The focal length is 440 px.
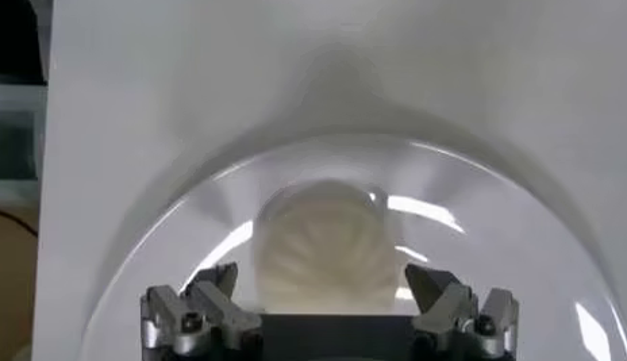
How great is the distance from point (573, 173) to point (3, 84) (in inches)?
33.48

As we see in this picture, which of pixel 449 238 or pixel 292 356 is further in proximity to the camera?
pixel 449 238

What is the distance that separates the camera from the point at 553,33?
276mm

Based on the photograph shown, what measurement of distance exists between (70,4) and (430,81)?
0.227 metres

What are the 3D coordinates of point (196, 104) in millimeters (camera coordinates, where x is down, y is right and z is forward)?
(-46, -72, 268)

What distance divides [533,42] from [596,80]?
0.046 m

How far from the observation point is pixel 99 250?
0.871 feet

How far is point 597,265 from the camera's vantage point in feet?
0.912

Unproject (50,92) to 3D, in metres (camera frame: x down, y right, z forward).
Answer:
(-0.054, -0.161, 0.264)

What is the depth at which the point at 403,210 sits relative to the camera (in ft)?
0.858

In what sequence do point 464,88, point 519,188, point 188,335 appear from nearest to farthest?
point 188,335
point 519,188
point 464,88

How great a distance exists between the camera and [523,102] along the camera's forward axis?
0.276 metres

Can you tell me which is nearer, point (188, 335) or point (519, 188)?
point (188, 335)

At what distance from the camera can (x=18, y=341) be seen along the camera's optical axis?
0.995m

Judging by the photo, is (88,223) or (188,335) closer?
(188,335)

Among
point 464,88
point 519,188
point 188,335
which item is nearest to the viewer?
point 188,335

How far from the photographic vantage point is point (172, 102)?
26.7 cm

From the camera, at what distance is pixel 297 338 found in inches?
6.13

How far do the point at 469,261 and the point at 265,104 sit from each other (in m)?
0.155

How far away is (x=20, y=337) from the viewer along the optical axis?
99.6cm

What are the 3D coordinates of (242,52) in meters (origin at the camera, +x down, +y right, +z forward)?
(-0.079, -0.044, 0.269)

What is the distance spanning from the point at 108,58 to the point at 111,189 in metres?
0.080

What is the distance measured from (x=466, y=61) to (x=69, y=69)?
0.245 m
